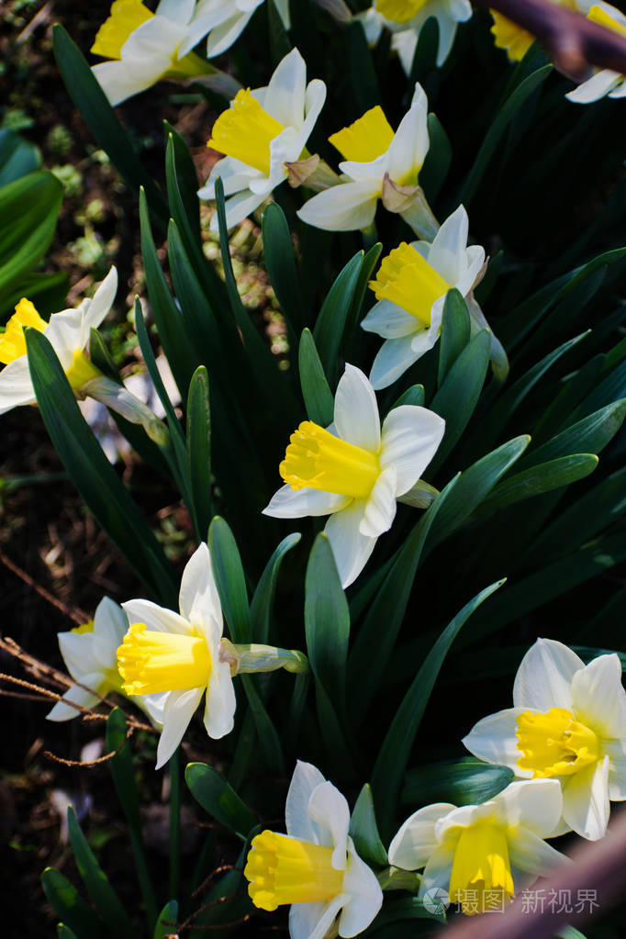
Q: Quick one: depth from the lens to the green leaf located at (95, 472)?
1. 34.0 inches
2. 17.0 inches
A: 2. 17.0 inches
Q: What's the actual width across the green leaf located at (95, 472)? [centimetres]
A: 1.8 centimetres
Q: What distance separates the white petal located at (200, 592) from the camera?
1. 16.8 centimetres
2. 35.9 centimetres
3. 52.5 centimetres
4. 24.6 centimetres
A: 2. 35.9 centimetres
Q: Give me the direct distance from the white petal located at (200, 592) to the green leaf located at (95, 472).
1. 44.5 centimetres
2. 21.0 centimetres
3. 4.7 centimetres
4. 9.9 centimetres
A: 4. 9.9 centimetres
